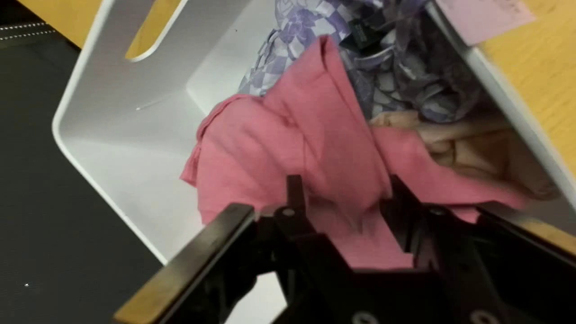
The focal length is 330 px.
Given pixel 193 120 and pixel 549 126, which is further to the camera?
pixel 193 120

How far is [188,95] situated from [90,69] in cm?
15.9

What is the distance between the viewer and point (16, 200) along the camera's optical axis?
358 millimetres

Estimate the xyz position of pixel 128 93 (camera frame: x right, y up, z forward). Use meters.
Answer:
(-0.150, 0.065, 0.308)

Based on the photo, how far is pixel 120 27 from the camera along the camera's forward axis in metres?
0.219

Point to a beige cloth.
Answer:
[477, 148]

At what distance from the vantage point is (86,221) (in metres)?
0.380

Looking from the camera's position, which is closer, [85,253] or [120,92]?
[120,92]

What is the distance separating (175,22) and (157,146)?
0.137 metres

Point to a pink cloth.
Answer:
(252, 153)

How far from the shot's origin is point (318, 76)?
16.7cm

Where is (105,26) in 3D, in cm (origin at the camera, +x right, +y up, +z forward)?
(-11.6, 8.6, 20.8)

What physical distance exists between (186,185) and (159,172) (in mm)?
30

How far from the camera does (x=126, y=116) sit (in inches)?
12.80

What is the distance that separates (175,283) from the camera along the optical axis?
8.6 centimetres

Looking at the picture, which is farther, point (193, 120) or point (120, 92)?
point (193, 120)

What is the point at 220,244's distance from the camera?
0.338ft

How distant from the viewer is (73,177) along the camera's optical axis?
396 mm

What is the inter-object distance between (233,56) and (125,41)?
5.39 inches
